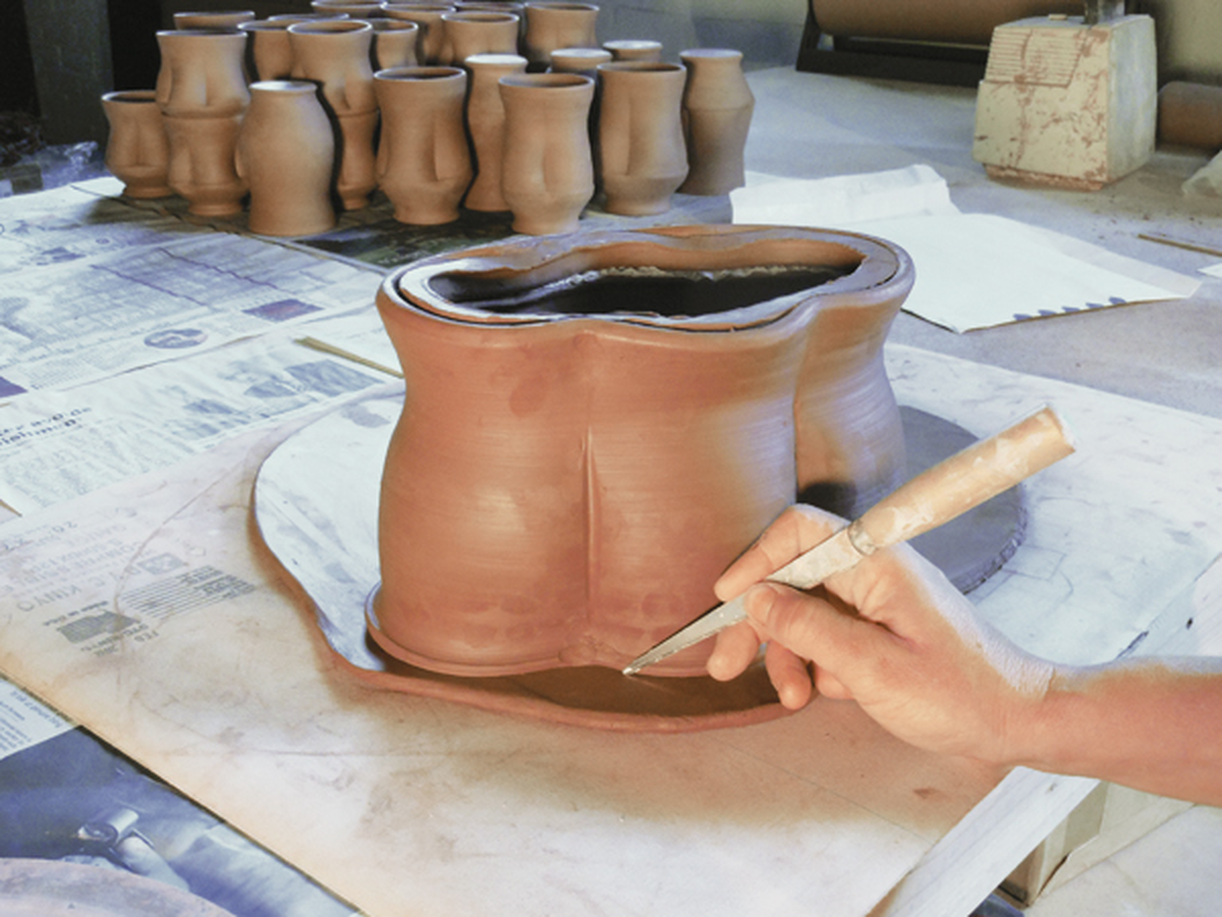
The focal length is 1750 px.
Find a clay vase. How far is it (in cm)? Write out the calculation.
Position in the image: (620, 433)
Edges: (367, 608), (909, 261)
Apparent size = √((909 − 367)² + (608 − 261)²) = 644 px
Physical size ≈ 27.6 cm
Depth = focal length × physical size / apparent size = 1750 × 27.6 / 644 = 75.0 cm
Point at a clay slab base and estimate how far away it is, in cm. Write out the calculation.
Position in the image: (347, 573)
Edges: (273, 555), (982, 579)
Apparent size = √((982 − 273)² + (579 − 555)²) = 709 px
Physical size ≈ 34.5 cm
Depth = focal length × physical size / apparent size = 1750 × 34.5 / 709 = 85.2 cm
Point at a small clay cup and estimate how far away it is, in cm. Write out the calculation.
Position in the image: (546, 151)
Edges: (546, 233), (548, 74)
Apparent size = √((548 − 546)² + (233 − 74)²) = 159 px
Physical size ≈ 13.1 cm
Depth = focal length × physical size / apparent size = 1750 × 13.1 / 159 = 144.2 cm
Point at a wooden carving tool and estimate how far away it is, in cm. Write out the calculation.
Position in the image: (901, 514)
Edges: (624, 673), (1064, 424)
Apparent size = √((1064 − 624)² + (673 − 424)²) = 506 px
Physical size ≈ 18.4 cm
Depth = focal length × physical size / apparent size = 1750 × 18.4 / 506 = 63.6 cm
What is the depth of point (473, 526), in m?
0.741
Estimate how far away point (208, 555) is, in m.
0.861
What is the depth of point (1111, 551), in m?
0.878
